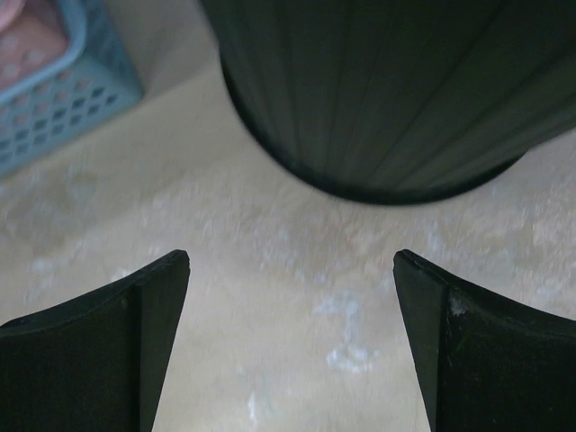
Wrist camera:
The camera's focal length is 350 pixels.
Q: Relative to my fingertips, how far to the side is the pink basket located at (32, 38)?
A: 11.7 centimeters to the left.
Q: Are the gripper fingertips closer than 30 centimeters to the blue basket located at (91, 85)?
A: Yes.
